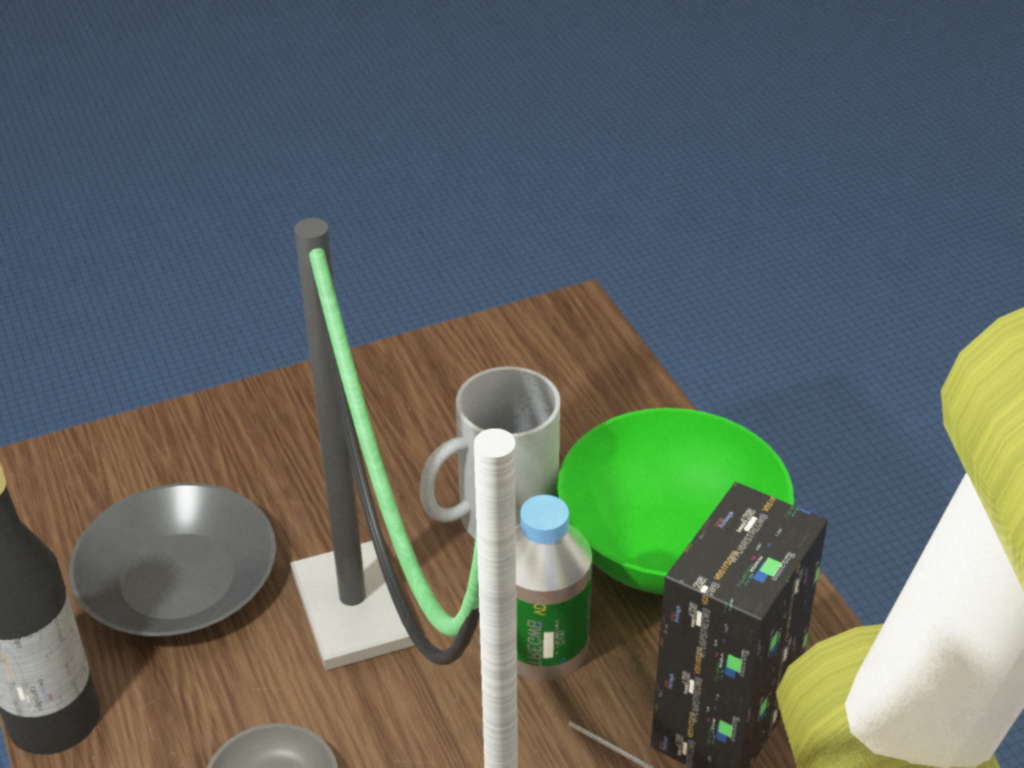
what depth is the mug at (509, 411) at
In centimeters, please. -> 116.6
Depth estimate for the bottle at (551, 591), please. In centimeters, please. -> 101.4
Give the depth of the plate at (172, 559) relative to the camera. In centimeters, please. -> 115.1
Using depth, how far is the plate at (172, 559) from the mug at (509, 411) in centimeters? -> 26.3
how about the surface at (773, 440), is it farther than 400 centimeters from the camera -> No.
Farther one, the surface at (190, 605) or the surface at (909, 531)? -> surface at (909, 531)
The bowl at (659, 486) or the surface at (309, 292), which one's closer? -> surface at (309, 292)
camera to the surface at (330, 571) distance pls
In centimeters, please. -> 112.7
